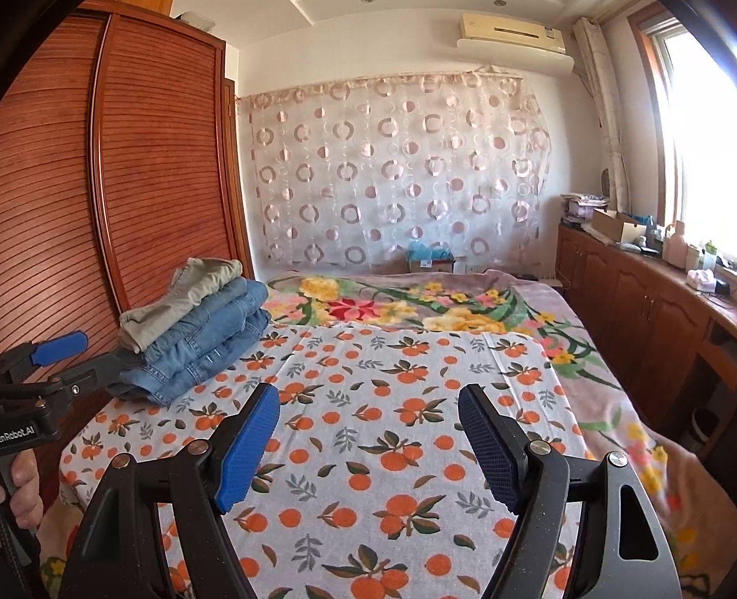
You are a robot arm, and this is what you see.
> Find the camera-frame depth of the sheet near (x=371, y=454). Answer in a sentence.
The z-distance from the camera to the sheet near (x=371, y=454) is 0.31 m.
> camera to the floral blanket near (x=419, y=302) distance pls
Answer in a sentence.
From the viewpoint of this photo, the floral blanket near (x=419, y=302) is 1.27 m away.
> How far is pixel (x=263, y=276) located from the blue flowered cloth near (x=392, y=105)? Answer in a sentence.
I can't tell, because I don't see any blue flowered cloth.
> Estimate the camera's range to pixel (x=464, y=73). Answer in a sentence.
The distance from the camera to pixel (x=464, y=73) comes out to 1.58 m.
